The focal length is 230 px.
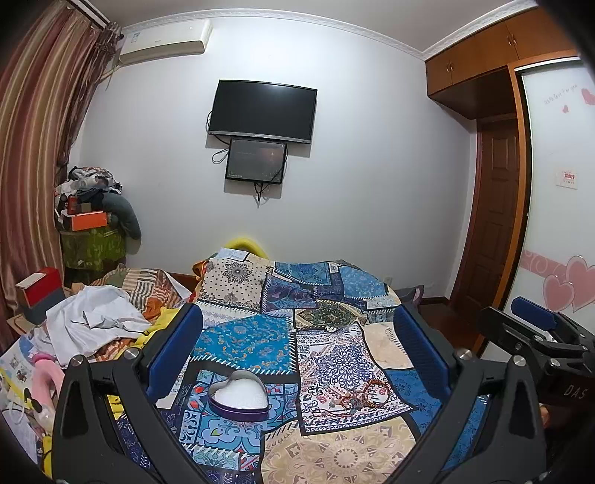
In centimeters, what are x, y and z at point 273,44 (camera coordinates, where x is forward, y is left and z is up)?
(133.8, 20.4, 157.8)

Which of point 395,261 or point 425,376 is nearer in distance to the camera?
point 425,376

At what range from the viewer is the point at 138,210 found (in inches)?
58.52

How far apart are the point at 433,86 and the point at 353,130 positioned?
1.009 meters

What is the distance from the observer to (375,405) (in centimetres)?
27.6

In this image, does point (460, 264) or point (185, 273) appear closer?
point (185, 273)

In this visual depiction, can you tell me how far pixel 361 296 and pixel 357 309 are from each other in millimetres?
190

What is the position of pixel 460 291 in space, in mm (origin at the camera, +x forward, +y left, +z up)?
(1846, -1640, -516)

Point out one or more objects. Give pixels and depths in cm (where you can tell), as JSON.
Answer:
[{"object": "TV", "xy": [261, 111], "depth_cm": 140.9}, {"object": "purple heart-shaped tin", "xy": [238, 395], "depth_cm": 30.4}, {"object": "red box", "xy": [39, 288]}, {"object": "patchwork bedspread", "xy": [260, 335], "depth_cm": 50.7}, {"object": "wooden door", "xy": [495, 223]}, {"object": "orange box", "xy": [89, 219]}]

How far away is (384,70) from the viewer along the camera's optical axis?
1.495 meters

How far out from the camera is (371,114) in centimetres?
157.9

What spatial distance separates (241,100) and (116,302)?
1.457 metres

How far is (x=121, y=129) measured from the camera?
4.281 feet

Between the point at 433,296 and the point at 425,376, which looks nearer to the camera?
the point at 425,376

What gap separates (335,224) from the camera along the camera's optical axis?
174.1 cm

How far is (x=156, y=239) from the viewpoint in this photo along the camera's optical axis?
1.563m

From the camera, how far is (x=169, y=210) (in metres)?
1.534

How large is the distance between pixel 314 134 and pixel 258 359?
1.549m
